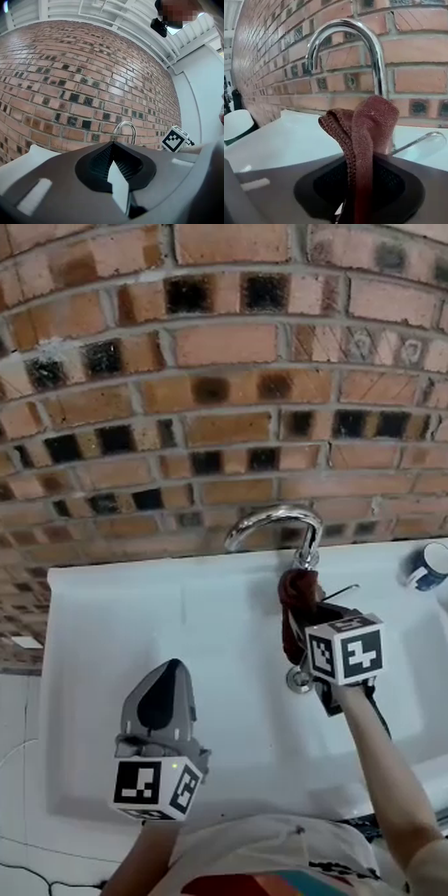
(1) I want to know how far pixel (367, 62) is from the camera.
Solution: ~196 mm
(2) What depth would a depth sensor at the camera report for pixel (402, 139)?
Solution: ~184 mm
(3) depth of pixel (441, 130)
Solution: ~139 mm
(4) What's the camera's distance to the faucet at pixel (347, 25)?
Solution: ~114 mm
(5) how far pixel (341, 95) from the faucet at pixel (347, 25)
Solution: ~179 mm
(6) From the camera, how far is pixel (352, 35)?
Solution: ~189 mm
